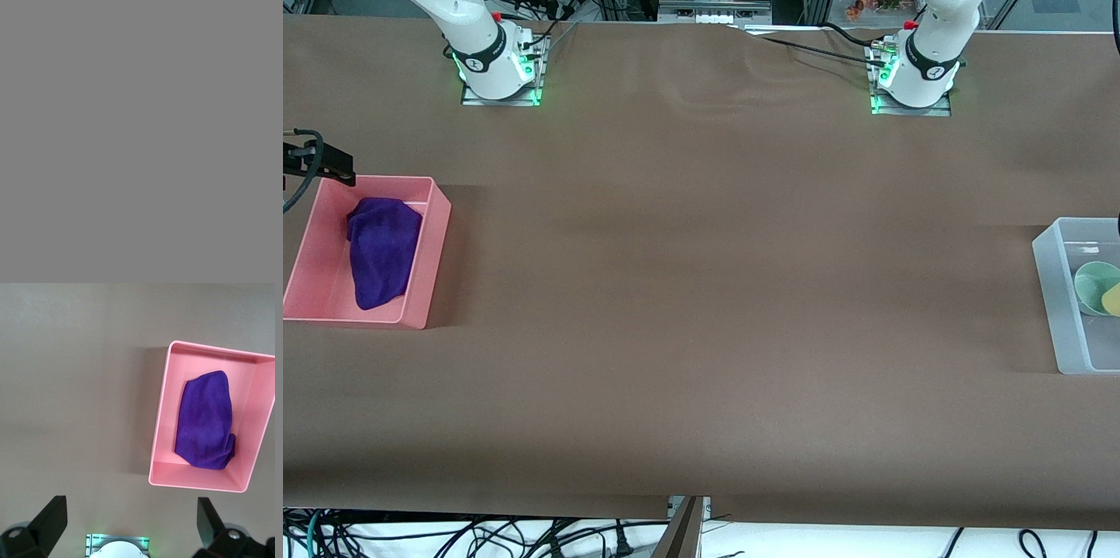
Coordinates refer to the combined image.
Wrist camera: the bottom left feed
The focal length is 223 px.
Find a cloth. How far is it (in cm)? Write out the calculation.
Pixel: (205, 420)
Edge pixels: (202, 468), (213, 371)
Apparent span = √((213 − 202)² + (468 − 371)²) = 98 px
Real span ≈ 25.7 cm
Depth = focal length × real span / apparent span = 223 × 25.7 / 98 = 58.5 cm
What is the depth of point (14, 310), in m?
0.479
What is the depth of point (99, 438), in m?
0.581
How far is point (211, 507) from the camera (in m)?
0.133
